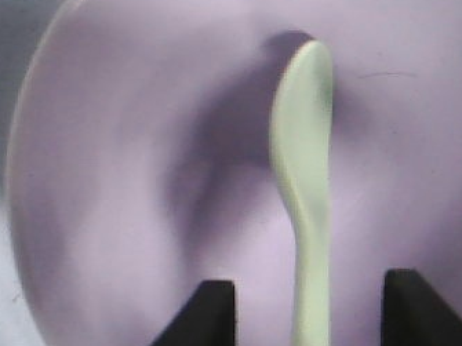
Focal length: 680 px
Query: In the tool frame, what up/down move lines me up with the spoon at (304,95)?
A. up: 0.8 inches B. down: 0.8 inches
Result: A
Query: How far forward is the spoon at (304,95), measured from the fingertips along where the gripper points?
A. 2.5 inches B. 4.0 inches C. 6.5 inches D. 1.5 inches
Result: A
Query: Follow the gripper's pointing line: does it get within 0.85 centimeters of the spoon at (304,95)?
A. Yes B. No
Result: B
